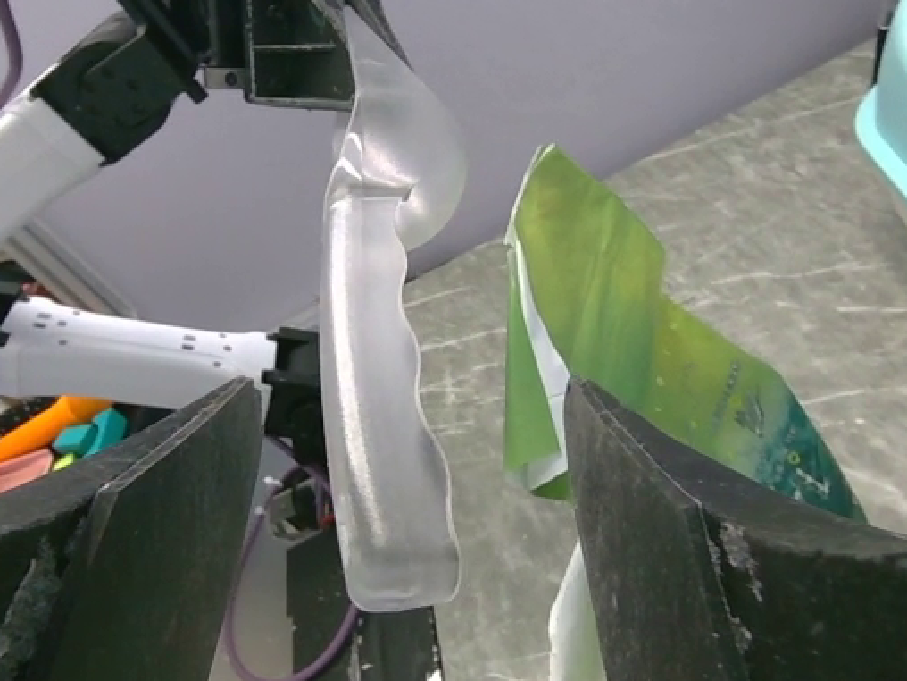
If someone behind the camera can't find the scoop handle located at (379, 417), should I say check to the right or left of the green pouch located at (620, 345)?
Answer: left
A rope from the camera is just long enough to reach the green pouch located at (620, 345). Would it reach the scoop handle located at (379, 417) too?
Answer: yes
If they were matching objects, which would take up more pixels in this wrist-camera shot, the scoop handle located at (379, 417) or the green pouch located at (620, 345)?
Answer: the scoop handle
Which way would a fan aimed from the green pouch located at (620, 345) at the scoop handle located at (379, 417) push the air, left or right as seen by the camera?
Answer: left
